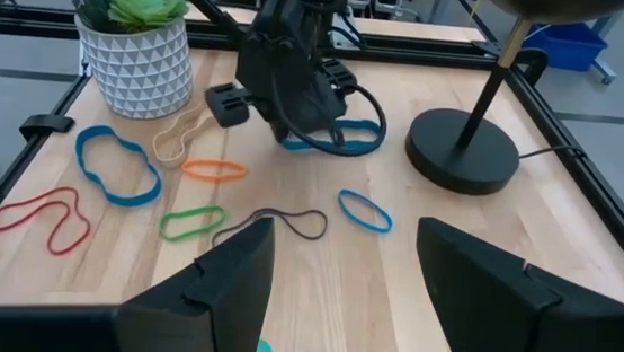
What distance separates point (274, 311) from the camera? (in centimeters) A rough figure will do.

34 cm.

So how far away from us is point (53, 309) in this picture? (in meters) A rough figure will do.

Maybe 0.04 m.

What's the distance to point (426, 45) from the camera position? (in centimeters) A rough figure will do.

About 71 cm from the camera.

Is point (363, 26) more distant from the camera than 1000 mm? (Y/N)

N

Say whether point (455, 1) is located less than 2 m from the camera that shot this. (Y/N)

N

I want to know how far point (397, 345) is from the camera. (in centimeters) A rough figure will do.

33 cm.

